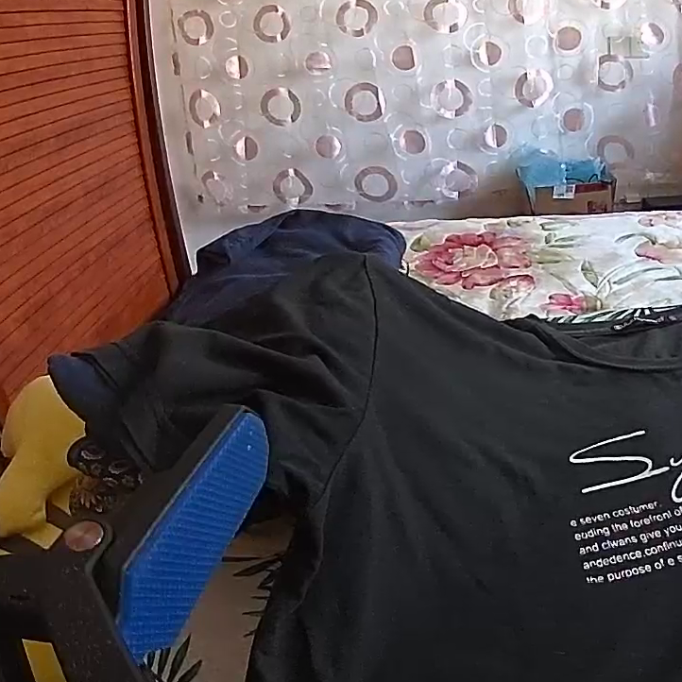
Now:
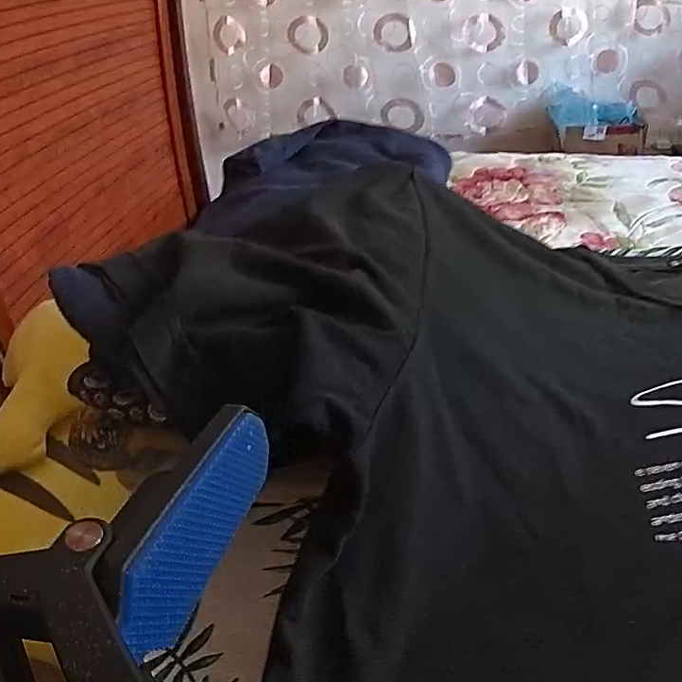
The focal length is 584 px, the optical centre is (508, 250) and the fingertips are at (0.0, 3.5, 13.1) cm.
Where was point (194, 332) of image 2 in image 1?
[174, 411]
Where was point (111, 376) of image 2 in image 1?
[105, 449]
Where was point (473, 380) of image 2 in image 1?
[420, 446]
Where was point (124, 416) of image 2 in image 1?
[117, 483]
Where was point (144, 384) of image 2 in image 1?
[134, 456]
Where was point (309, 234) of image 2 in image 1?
[272, 323]
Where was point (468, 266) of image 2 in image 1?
[417, 344]
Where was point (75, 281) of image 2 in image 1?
[70, 368]
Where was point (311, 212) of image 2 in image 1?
[274, 301]
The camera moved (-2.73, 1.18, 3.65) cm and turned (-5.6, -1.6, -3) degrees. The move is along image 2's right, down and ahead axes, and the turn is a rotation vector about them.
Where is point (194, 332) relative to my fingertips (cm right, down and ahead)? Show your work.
In image 1: (174, 411)
Lens distortion: too large to triangulate
Estimated depth ≈ 21.4 cm
Right of the camera ≈ -12.9 cm
Down from the camera ≈ 3.4 cm
From the fingertips = (right, down, depth) - fingertips = (-12.9, 3.4, 21.4) - (0.0, 3.5, 13.1) = (-12.9, -0.1, 8.3) cm
Is that point where the fingertips would close? no
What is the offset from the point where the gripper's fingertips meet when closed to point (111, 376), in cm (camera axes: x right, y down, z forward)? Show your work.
In image 1: (105, 449)
Lens distortion: too large to triangulate
Estimated depth ≈ 22.5 cm
Right of the camera ≈ -18.8 cm
Down from the camera ≈ 6.0 cm
From the fingertips = (right, down, depth) - fingertips = (-18.8, 6.0, 22.5) - (0.0, 3.5, 13.1) = (-18.8, 2.5, 9.4) cm
Is that point where the fingertips would close? no
